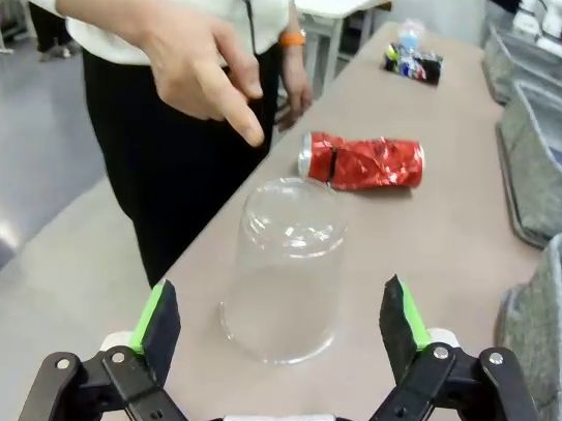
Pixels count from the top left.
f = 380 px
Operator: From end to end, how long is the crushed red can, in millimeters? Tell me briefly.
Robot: Looks like 126 millimetres.
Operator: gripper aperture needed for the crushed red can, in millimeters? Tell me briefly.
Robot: Maybe 48 millimetres.
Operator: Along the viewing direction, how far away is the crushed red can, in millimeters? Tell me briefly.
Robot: That's 357 millimetres.
